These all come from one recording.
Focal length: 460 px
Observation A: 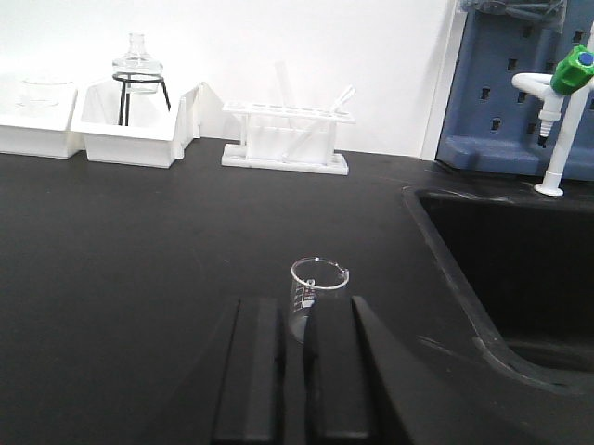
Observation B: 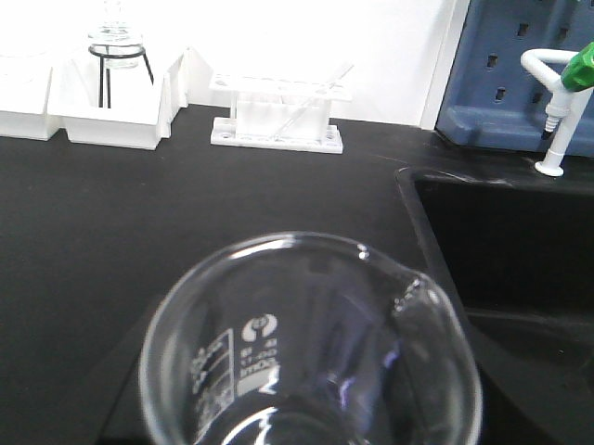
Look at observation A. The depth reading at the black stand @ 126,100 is 29 inches.
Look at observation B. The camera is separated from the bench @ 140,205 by 23 inches.
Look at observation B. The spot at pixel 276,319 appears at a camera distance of 4 inches.
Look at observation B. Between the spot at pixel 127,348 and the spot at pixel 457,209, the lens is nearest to the spot at pixel 127,348.
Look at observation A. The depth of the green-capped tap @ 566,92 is 22 inches.
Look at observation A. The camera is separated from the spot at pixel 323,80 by 35 inches.
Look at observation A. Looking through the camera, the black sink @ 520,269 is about 31 inches away.
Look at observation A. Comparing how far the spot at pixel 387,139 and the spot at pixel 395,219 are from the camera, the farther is the spot at pixel 387,139.
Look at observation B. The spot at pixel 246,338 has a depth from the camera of 4 inches.
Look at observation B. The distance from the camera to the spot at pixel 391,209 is 25 inches.
